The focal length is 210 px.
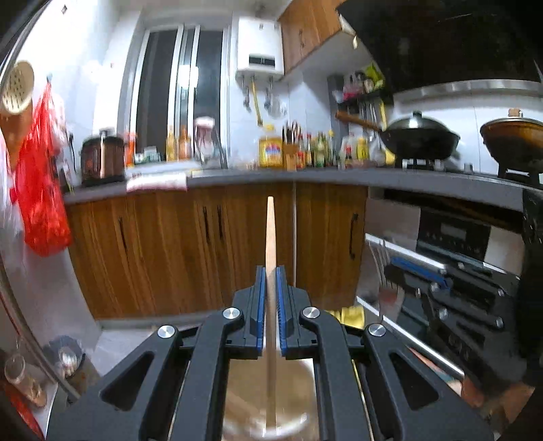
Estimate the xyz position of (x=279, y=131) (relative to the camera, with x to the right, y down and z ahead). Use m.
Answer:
(0.075, -0.658, 1.399)

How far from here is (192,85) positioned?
1331 mm

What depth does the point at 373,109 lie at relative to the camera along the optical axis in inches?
39.36

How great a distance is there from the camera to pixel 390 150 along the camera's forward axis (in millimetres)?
684

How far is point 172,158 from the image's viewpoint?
1.29m

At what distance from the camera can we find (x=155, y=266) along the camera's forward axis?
0.86 m

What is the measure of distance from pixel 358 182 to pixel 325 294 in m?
0.50

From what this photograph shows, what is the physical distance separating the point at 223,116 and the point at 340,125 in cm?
88.6

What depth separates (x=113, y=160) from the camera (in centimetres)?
82.4

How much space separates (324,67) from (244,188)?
1.04 meters

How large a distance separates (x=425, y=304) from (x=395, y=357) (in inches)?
3.28

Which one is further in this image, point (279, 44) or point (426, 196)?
point (279, 44)

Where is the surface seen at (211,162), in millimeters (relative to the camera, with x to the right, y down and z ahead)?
(-380, -399, 1311)

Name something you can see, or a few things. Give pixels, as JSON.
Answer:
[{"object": "wooden chopstick", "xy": [270, 231]}]

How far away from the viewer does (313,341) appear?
69mm

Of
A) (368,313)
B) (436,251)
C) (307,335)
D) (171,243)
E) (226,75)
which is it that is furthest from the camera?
(226,75)

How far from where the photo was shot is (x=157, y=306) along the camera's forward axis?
90.1 cm

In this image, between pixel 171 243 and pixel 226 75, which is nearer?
pixel 171 243
